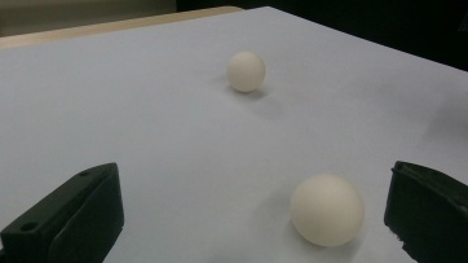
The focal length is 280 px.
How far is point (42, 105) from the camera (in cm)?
23.6
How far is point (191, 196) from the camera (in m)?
0.179
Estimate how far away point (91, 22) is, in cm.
135.1
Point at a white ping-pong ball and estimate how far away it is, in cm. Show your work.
Position in the image: (326, 204)
Opposite edges: (291, 210), (363, 210)
Apparent span = 363 - 291 = 72 px
True span: about 3.8 cm
Depth = focal length * true span / apparent span = 280 * 3.8 / 72 = 14.8 cm
